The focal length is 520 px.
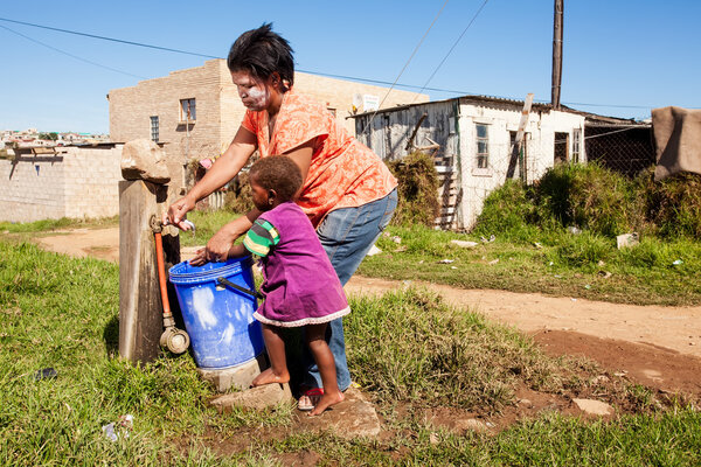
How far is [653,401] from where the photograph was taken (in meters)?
3.00

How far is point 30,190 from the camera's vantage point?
59.0 ft

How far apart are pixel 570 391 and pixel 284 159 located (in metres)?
2.22

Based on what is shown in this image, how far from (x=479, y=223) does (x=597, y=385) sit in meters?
8.56

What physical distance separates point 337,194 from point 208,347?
1.11m

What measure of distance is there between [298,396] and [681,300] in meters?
4.51

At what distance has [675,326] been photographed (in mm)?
4668

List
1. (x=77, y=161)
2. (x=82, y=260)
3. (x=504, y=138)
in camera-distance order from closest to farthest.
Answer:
(x=82, y=260), (x=504, y=138), (x=77, y=161)

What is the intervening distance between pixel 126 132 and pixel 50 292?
79.2 ft

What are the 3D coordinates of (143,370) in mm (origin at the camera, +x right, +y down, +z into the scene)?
(-1180, 781, 2988)

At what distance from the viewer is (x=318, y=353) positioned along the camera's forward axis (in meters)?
2.72

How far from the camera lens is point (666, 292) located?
585 cm

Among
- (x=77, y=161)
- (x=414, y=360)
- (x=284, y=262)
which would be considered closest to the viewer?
(x=284, y=262)

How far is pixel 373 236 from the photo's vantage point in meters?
2.91

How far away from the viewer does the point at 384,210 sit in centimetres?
290

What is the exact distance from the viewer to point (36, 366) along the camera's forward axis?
3.30m

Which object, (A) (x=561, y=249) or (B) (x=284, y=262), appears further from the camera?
(A) (x=561, y=249)

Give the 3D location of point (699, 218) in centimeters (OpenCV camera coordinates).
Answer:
(519, -22, 781)

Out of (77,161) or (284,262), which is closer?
(284,262)

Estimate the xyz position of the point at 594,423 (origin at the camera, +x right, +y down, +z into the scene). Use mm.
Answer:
(1218, 949, 2625)

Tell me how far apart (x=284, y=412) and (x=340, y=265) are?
2.71 feet

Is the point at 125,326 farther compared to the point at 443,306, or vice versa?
the point at 443,306

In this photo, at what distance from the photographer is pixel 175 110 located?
78.7 ft
